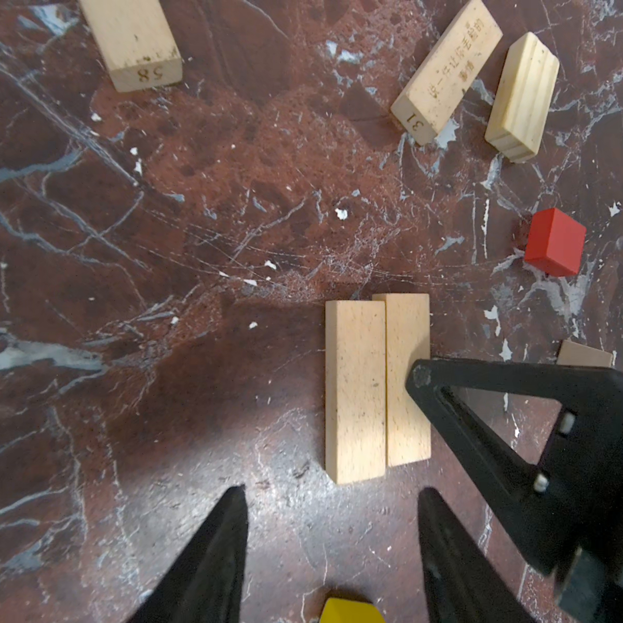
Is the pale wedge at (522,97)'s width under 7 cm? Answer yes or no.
Yes
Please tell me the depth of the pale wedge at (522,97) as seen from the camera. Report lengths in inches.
7.8 in
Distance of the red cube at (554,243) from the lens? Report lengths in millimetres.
207 mm
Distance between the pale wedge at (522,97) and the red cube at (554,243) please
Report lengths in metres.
0.080 m
